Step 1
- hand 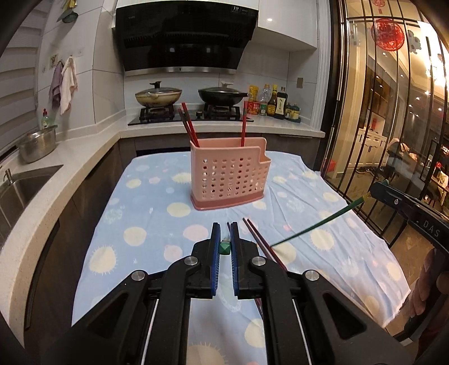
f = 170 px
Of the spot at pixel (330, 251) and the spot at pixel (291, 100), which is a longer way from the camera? the spot at pixel (291, 100)
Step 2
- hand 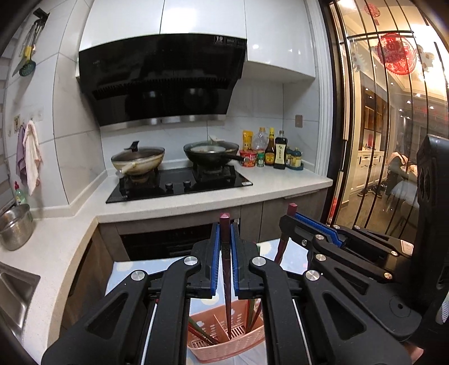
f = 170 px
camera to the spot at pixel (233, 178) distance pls approximately 0.959 m
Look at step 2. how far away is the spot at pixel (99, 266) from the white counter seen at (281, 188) approximately 0.937 m
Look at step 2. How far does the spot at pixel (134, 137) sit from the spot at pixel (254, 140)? approximately 0.903 m
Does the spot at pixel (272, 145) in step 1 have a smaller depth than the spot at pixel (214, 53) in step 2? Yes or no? no
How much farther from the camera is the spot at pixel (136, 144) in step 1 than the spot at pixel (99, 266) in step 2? 0.291 m
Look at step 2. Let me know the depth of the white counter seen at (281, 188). approximately 0.855 m
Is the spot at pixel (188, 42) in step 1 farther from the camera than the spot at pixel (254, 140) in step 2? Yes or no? no
